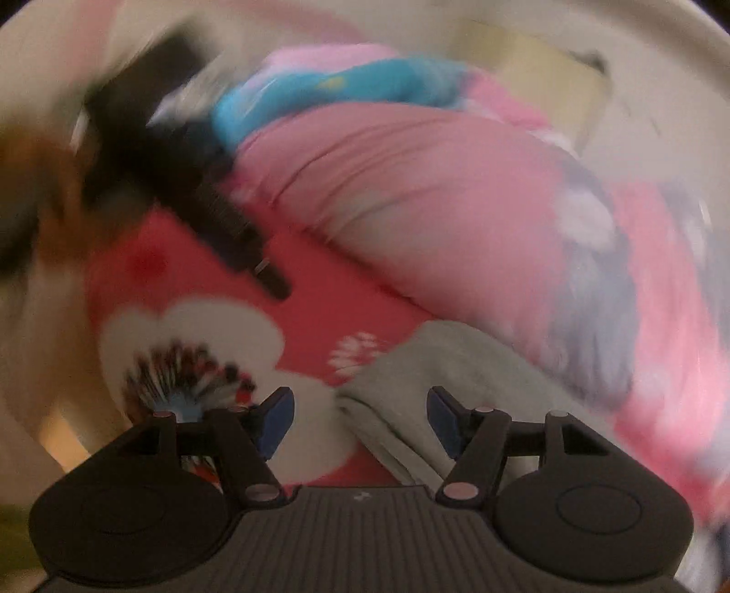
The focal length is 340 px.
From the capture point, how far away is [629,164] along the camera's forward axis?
157.1 centimetres

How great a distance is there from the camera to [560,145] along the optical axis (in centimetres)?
49.5

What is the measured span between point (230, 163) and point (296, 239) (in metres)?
0.271

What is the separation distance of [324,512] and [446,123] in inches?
18.78

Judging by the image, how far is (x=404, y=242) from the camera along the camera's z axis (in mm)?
410

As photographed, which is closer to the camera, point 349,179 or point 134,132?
point 134,132

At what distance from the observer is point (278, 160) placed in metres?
0.460

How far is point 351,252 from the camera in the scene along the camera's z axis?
449 millimetres

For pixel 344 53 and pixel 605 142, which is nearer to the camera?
pixel 344 53

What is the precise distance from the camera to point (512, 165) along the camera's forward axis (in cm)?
39.7

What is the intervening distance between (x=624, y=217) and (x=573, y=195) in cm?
11.2

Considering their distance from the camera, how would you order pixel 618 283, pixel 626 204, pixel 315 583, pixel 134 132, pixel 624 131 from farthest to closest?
pixel 624 131
pixel 626 204
pixel 618 283
pixel 134 132
pixel 315 583

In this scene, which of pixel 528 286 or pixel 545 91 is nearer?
pixel 528 286

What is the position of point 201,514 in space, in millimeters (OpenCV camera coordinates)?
(-28, 35, 46)

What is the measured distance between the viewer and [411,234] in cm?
40.6

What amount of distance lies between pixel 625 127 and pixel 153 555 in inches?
103.61

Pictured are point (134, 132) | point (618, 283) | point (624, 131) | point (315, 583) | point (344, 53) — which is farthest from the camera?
point (624, 131)

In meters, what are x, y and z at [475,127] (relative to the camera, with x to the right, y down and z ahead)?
(0.156, -0.260, 0.411)

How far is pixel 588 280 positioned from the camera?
1.140 feet

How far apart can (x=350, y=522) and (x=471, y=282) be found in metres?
0.381

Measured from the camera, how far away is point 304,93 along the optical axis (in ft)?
1.335

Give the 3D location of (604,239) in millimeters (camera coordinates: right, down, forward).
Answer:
(320, -97, 365)

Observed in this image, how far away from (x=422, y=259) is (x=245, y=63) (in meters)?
0.681
